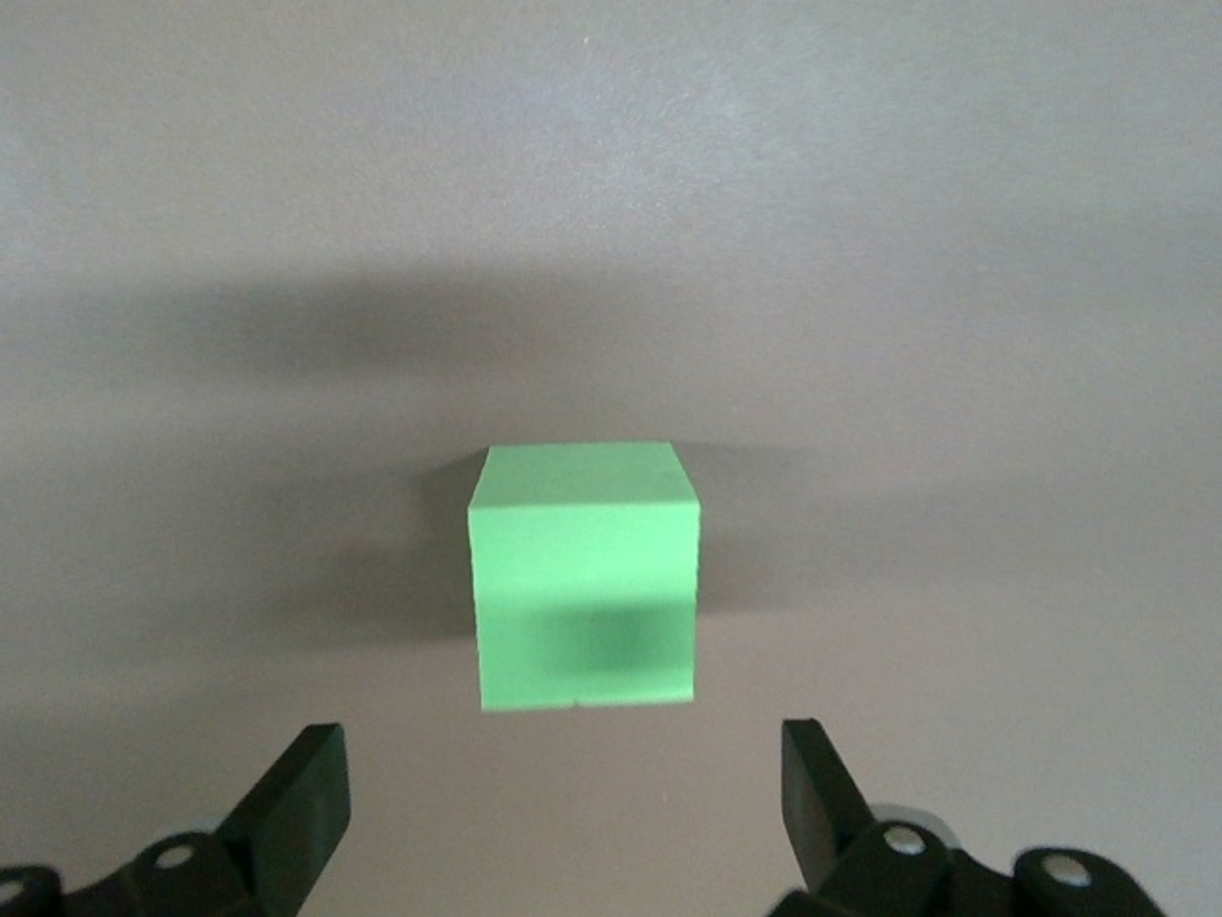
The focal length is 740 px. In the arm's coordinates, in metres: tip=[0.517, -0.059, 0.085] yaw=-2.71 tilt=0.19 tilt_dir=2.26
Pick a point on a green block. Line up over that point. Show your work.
Green block: at (583, 575)
Going straight down, the gripper lands at: (567, 660)
Gap right in the image ~ 0.005 m
Gap up in the image ~ 0.023 m
Image right, in the arm's axes = (cos(yaw), sin(yaw)) = (cos(-2.71), sin(-2.71)) = (-0.908, -0.418)
Image up, in the arm's axes = (-sin(yaw), cos(yaw)) = (0.418, -0.908)
Move = gap right * image right + gap up * image up = 0.005 * (-0.908, -0.418) + 0.023 * (0.418, -0.908) = (0.005, -0.023) m
Goal = tip + move = (0.517, -0.059) + (0.005, -0.023) = (0.522, -0.082) m
Distance to move = sqrt(0.005**2 + (-0.023)**2) = 0.024 m
Lined up to begin with (within 0.02 m)? 0.024 >= 0.02, so no
